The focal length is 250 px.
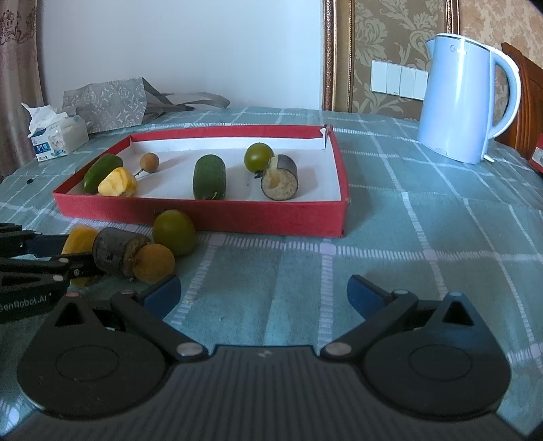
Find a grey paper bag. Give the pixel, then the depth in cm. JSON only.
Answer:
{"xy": [112, 101], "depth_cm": 49.6}

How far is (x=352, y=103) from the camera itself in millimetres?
624

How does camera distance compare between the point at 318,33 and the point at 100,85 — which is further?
the point at 318,33

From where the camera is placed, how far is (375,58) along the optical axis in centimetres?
53.7

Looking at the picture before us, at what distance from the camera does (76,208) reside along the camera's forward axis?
0.744 feet

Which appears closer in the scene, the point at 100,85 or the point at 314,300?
the point at 314,300

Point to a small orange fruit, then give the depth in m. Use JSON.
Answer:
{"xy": [154, 263], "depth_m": 0.157}

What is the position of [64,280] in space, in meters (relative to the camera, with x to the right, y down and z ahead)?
(-0.116, 0.038, 0.110)

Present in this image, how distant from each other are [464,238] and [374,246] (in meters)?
0.11

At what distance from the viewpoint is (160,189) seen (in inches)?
10.76

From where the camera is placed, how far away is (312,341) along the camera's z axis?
0.430 ft

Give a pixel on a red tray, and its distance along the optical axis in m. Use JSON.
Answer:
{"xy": [203, 217], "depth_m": 0.201}

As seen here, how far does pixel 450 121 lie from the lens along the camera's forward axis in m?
0.34

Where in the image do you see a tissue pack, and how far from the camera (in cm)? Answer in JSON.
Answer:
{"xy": [57, 135], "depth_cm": 40.4}

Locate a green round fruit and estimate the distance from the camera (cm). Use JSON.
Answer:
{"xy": [173, 231], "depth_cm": 17.7}

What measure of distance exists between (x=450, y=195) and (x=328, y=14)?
0.54m

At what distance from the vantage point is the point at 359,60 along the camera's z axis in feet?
1.81

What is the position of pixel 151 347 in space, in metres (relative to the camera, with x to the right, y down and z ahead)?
(-0.028, 0.033, 0.053)

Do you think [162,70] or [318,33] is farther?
[162,70]

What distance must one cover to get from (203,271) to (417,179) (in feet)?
0.93

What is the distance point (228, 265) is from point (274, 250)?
3.7cm

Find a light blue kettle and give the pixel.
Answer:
(468, 101)

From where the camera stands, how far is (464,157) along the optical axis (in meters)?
0.34
